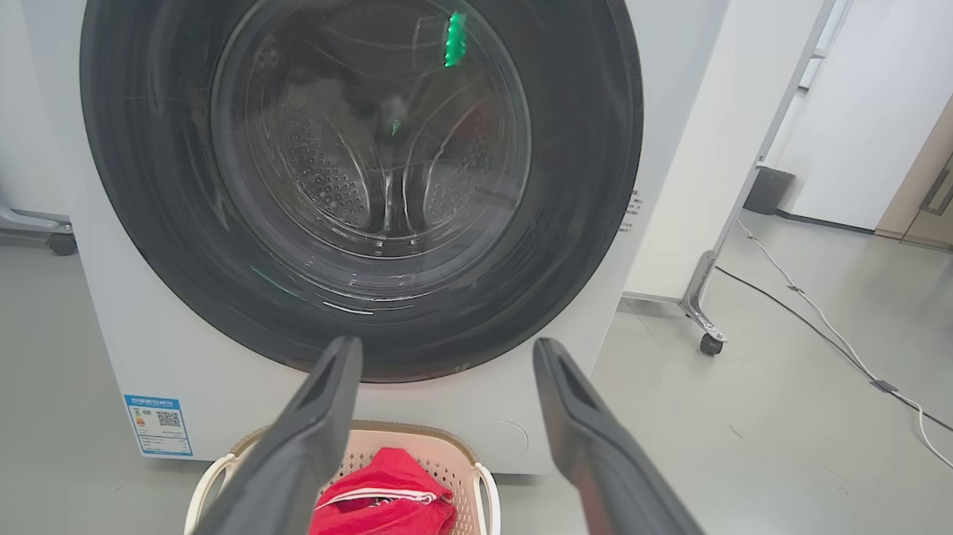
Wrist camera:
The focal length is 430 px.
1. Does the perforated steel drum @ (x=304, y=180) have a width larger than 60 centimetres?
no
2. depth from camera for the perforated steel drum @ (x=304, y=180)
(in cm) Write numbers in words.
forty-five centimetres
